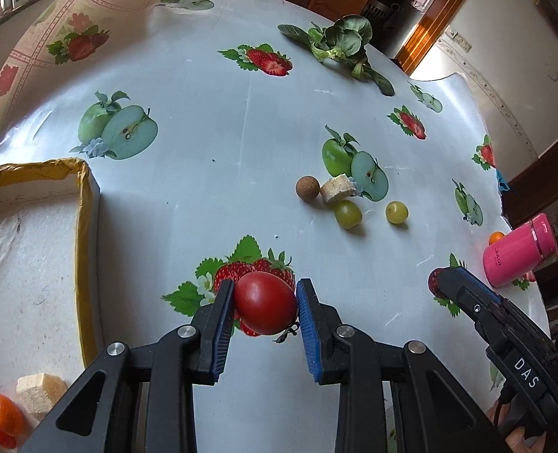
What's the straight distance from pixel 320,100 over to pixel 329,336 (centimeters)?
27.0 cm
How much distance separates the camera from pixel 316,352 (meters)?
0.072 m
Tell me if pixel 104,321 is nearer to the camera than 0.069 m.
no
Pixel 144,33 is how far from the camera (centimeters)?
20.0 cm
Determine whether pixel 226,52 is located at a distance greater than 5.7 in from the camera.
yes
